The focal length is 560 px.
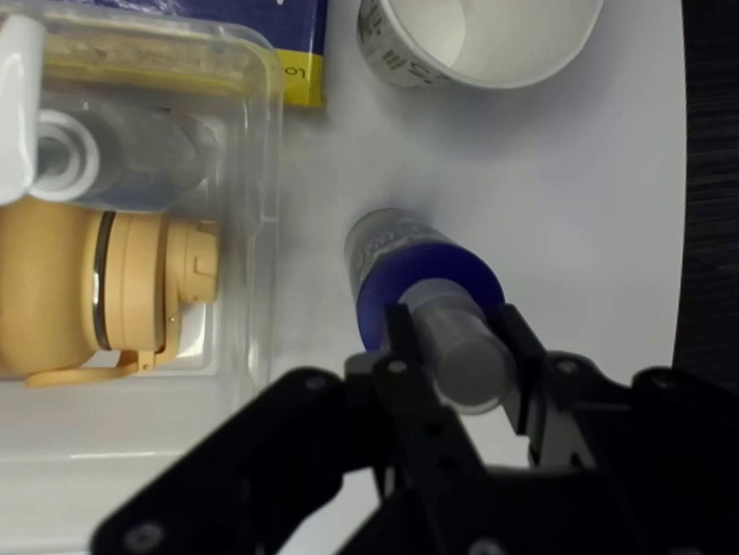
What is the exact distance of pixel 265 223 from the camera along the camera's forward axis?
22.1 centimetres

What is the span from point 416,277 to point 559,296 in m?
0.206

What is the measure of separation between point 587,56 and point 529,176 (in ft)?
0.248

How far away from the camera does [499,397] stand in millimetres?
146

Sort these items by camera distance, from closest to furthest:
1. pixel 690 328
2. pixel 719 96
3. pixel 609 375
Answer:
pixel 609 375, pixel 719 96, pixel 690 328

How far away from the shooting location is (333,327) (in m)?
0.341

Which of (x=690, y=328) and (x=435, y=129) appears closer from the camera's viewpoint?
(x=435, y=129)

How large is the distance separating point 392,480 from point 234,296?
20.1cm

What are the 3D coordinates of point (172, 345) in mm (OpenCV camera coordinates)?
(-93, 32, 262)

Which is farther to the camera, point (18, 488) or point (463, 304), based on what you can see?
point (18, 488)

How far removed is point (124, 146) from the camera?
0.180 metres

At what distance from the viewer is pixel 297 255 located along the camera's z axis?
32.8cm

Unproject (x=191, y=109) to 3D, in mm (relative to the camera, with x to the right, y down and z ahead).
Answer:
(-80, -75, 251)

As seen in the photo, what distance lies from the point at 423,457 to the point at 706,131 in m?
1.352

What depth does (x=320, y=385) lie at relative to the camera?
117mm

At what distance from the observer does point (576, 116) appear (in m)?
0.344

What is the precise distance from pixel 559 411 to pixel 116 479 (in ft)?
0.696

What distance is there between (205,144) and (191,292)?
66 mm

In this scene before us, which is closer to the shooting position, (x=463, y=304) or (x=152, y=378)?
(x=463, y=304)

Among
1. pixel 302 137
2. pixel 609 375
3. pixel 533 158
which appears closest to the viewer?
pixel 302 137

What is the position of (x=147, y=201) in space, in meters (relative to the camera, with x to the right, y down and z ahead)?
(-0.082, -0.028, 0.206)

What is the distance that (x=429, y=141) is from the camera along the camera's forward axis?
1.079ft

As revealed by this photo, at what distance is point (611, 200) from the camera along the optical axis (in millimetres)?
361
